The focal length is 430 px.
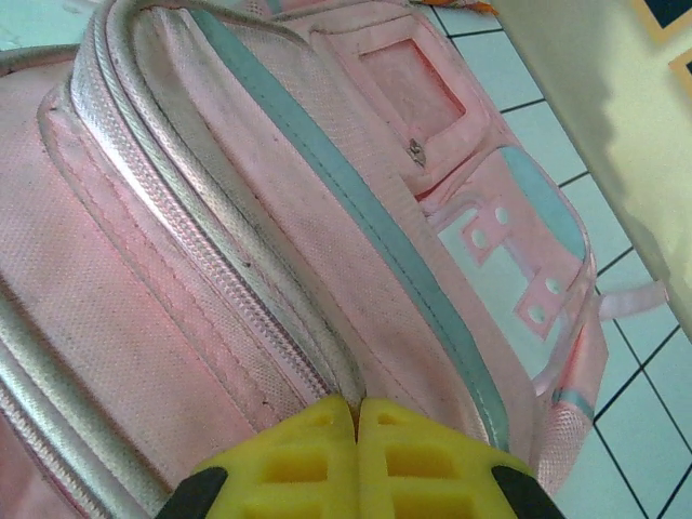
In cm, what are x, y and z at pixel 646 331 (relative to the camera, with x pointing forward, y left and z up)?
(44.7, -31.8, -7.1)

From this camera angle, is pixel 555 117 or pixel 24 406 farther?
pixel 555 117

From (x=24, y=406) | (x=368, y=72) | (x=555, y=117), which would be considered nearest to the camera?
(x=24, y=406)

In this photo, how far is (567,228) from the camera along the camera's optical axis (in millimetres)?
315

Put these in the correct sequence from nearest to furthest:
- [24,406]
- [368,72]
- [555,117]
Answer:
[24,406]
[368,72]
[555,117]

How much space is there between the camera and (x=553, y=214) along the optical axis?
314 millimetres

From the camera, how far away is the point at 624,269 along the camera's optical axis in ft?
1.524

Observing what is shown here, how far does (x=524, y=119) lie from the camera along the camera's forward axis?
18.61 inches

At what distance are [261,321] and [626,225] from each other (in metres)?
0.536

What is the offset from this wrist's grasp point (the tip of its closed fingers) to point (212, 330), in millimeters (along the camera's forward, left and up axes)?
(13, 35, 18)

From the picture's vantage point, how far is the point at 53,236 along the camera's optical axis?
0.103 meters

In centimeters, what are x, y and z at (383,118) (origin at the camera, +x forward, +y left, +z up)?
(25.8, -2.3, 8.8)

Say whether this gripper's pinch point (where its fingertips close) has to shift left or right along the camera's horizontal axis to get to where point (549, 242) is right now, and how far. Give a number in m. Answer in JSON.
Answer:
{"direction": "right", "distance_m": 0.144}

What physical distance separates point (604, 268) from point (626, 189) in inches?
4.58

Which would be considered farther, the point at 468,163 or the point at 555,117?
the point at 555,117

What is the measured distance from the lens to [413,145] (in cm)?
26.4

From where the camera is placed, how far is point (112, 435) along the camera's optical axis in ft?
0.314

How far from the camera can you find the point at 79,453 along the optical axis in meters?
0.092

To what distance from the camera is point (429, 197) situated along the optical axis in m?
0.260

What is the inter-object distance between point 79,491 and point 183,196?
6.8 centimetres

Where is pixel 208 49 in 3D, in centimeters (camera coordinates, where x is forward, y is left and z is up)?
(12.1, 3.9, 6.1)

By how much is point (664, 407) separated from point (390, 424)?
1.564 ft

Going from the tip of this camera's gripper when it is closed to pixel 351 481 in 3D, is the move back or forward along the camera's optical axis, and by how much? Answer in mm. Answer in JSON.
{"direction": "back", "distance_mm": 33}

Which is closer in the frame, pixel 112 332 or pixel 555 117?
pixel 112 332

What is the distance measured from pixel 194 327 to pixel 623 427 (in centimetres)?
42.9

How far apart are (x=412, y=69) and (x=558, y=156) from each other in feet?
0.853

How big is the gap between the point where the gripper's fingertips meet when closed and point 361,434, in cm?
2.0
